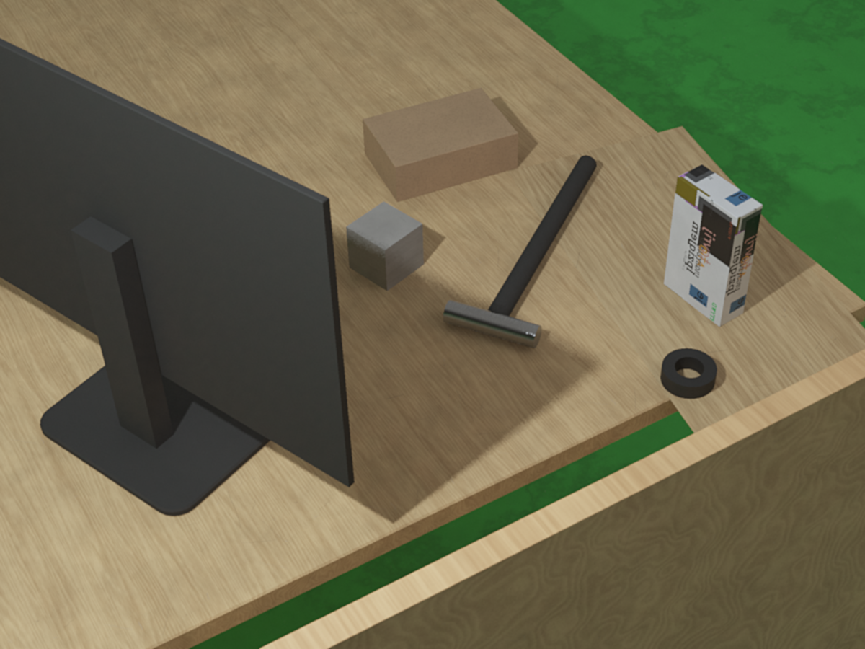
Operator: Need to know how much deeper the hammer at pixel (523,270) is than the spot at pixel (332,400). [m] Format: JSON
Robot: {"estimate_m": 0.40}
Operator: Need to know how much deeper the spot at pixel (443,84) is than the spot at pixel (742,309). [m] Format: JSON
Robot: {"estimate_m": 0.36}
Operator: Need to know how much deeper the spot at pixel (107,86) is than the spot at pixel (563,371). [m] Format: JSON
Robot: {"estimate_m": 0.42}
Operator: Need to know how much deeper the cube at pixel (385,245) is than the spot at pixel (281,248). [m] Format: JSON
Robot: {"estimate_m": 0.47}
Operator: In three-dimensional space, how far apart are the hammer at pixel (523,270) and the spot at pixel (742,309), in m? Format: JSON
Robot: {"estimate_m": 0.25}
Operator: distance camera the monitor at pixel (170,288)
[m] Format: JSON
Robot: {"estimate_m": 1.32}
